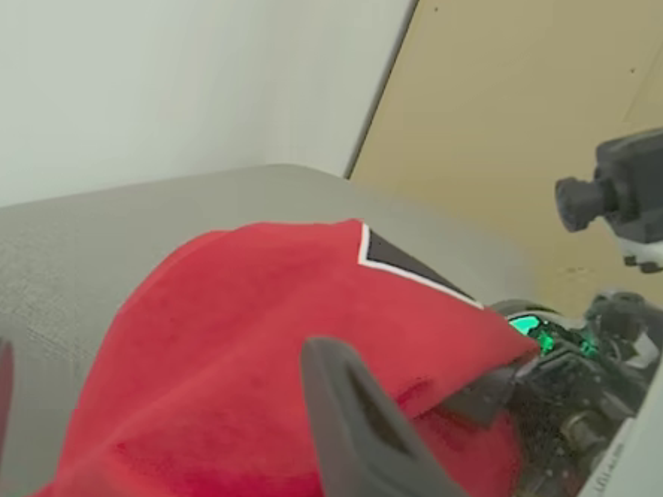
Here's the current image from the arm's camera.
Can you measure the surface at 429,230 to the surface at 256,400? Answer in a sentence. distance from the surface at 429,230 to the surface at 256,400 is roughly 91.4 centimetres
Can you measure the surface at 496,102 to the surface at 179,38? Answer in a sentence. distance from the surface at 496,102 to the surface at 179,38 is roughly 110.2 centimetres
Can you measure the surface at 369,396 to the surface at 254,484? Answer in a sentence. distance from the surface at 369,396 to the surface at 254,484 is roughly 13.4 centimetres
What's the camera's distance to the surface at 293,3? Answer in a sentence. The range from the camera to the surface at 293,3 is 128.7 centimetres.
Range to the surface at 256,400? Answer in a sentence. The distance between the lens and the surface at 256,400 is 22.0 centimetres.
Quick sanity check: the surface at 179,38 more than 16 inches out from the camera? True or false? True.
